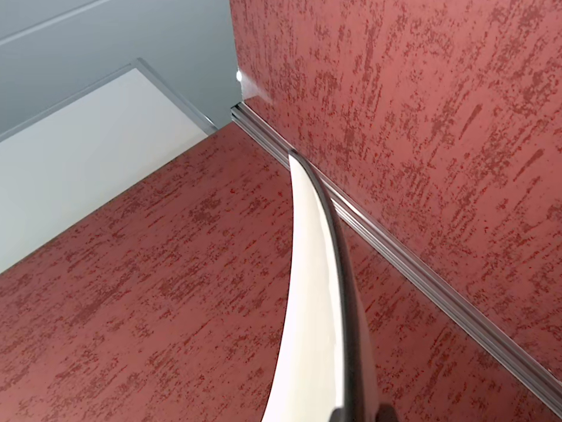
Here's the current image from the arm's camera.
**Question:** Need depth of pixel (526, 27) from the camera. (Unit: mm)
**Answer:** 348 mm, roughly.

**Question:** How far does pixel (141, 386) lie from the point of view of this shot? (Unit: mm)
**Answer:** Depth: 678 mm.

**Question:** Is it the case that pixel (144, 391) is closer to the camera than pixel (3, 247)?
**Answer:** yep

